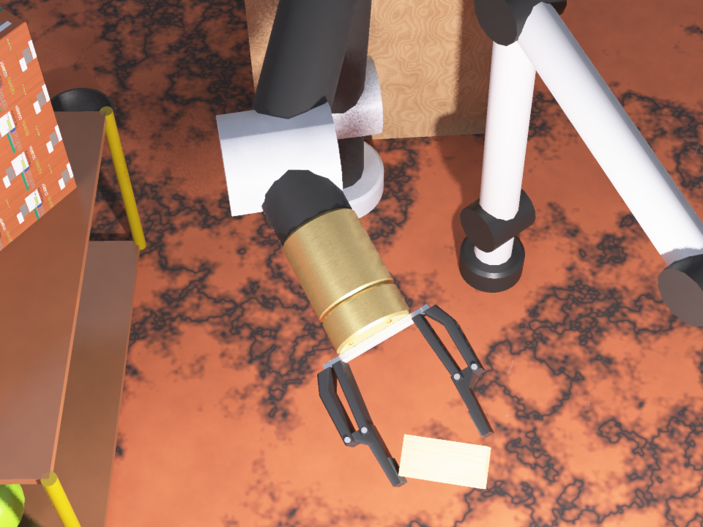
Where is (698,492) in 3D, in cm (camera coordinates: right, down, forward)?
(33.7, 22.3, 116.2)

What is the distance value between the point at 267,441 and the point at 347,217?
0.35 metres

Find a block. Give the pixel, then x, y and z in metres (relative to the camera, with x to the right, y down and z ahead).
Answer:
(444, 461), at (0.070, 0.148, 0.890)

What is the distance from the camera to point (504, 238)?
1.23 metres

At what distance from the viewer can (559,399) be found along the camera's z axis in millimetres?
1224

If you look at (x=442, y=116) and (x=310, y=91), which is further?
(x=442, y=116)

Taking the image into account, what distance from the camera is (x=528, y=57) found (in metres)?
1.01

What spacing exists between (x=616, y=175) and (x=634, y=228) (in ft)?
1.34

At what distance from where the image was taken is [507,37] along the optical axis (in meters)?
1.01

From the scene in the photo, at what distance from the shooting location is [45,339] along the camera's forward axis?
1.01m

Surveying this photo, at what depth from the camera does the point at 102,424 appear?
1.20 metres

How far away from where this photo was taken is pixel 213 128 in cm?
144.9

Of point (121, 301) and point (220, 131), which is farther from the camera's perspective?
point (121, 301)

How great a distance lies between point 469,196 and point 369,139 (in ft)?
0.48

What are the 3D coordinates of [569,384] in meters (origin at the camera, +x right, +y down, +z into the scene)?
(0.225, 0.125, 1.234)

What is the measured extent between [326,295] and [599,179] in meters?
0.58

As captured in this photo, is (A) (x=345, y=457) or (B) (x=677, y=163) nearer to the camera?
(A) (x=345, y=457)

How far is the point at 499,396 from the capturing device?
1227mm
